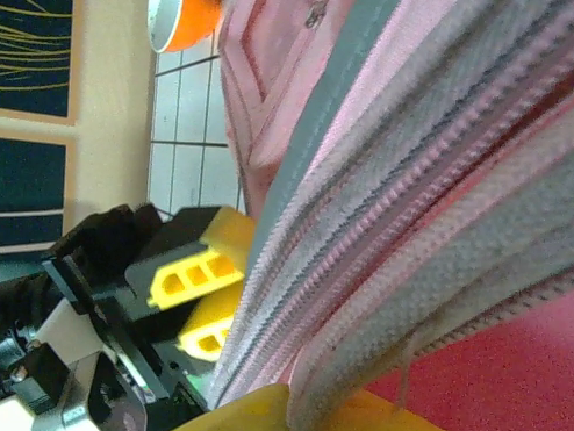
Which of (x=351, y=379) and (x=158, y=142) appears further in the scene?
(x=158, y=142)

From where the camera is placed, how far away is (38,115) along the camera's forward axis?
714mm

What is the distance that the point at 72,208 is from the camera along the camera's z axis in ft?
2.479

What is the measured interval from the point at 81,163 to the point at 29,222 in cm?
12.4

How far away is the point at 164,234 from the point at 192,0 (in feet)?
1.166

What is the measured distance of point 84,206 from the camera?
2.510 ft

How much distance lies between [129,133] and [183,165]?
226mm

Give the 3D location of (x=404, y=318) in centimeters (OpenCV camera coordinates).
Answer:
(1.7, 1.5, 6.4)

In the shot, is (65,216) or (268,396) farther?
(65,216)

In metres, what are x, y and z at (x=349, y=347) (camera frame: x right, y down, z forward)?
(0.009, 0.020, 0.068)

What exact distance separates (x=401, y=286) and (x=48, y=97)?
0.783 metres

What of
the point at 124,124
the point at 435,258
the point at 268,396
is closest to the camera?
the point at 435,258

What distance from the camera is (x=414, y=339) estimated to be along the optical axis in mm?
67

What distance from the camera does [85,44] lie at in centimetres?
73.4

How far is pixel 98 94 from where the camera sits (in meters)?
0.752

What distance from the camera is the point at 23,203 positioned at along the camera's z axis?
71.8 centimetres

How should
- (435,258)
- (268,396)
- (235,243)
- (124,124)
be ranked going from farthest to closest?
(124,124) → (235,243) → (268,396) → (435,258)

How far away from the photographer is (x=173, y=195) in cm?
63.6

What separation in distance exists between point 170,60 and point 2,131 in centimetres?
27.8

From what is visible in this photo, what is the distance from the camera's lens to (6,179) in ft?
2.300

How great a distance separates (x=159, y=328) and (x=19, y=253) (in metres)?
0.618

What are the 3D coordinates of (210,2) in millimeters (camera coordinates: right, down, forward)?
(-83, -231, 509)
